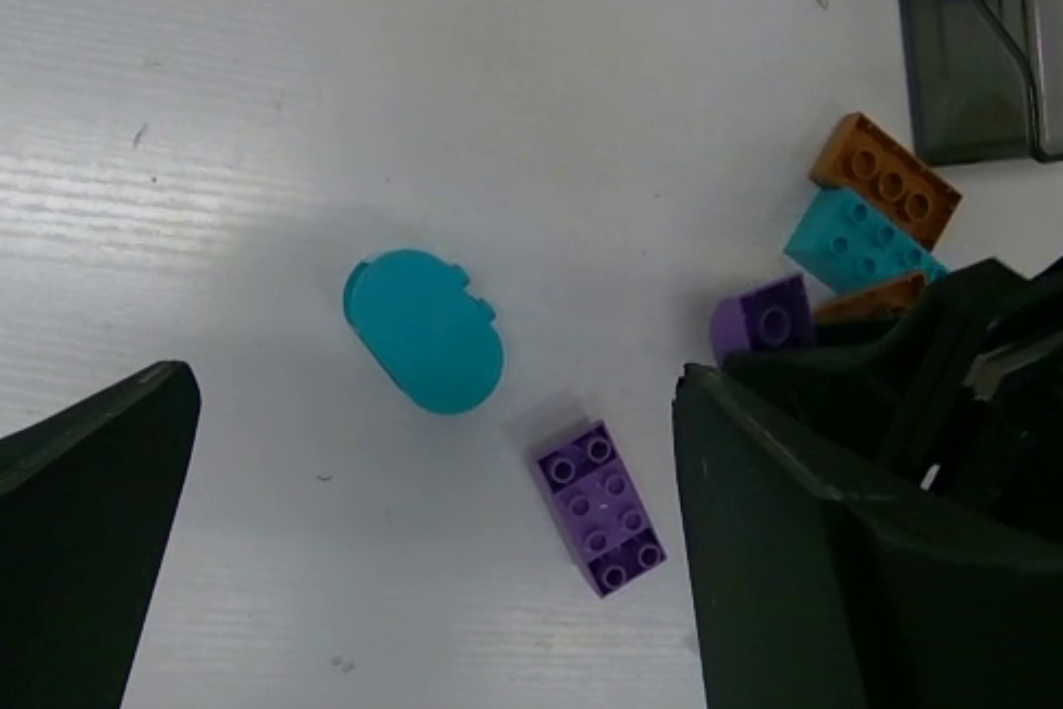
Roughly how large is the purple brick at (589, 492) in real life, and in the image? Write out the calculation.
Physical size ≈ 6.2 cm
Endpoints: (565, 439), (630, 579)
Size in the image = √((630 - 565)² + (579 - 439)²) = 154 px
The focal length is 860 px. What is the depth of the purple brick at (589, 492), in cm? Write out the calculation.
Depth = focal length × physical size / size in the image = 860 × 6.2 / 154 = 34.6 cm
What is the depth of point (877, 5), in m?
0.37
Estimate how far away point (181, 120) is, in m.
0.31
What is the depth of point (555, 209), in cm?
33.8
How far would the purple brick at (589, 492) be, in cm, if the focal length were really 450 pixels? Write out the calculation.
Depth = focal length × physical size / size in the image = 450 × 6.2 / 154 = 18.1 cm
